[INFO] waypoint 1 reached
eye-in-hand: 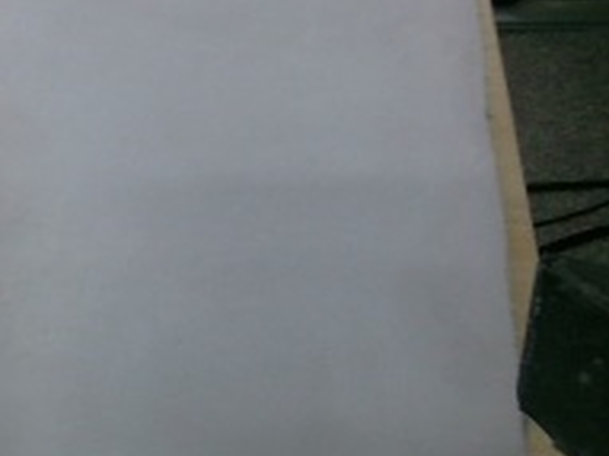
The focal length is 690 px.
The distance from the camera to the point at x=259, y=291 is 5.8 inches.
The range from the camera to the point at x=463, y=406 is 5.3 inches.
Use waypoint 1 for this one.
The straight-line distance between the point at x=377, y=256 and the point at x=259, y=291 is 1.1 inches.
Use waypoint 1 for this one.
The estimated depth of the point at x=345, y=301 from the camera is 5.8 inches.
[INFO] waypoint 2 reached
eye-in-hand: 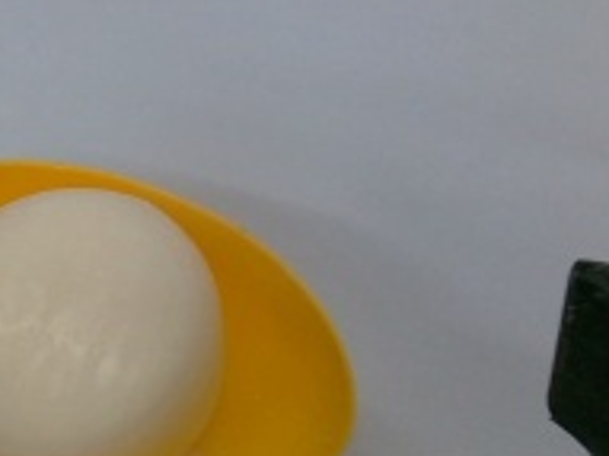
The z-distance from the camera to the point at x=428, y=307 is 8.1 inches.
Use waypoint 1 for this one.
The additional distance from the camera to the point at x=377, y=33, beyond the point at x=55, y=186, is 1.6 inches.
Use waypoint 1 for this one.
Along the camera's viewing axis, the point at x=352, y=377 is 5.4 inches out.
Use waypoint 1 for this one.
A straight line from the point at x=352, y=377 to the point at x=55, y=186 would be 3.3 inches long.
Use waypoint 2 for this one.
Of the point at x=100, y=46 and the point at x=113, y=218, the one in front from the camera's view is the point at x=113, y=218.
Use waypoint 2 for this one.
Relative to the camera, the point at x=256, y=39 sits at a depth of 10.1 inches.
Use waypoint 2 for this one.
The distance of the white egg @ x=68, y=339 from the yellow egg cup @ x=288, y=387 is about 2.1 inches.
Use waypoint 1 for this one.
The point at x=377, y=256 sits 6.1 inches from the camera.
